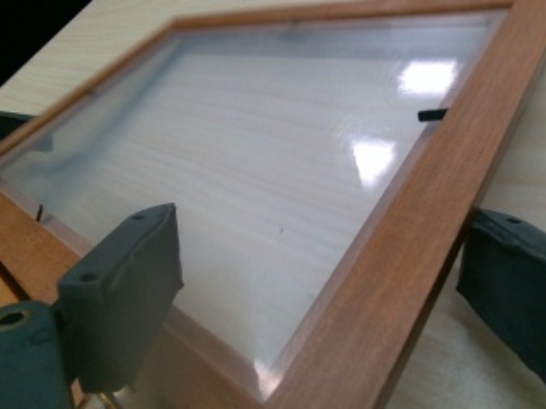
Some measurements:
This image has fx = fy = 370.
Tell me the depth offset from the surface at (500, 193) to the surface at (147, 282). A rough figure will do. About -4 cm.
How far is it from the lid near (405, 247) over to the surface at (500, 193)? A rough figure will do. Roughly 7 cm in a straight line.
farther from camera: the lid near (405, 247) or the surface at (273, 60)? The surface at (273, 60) is the farther one.
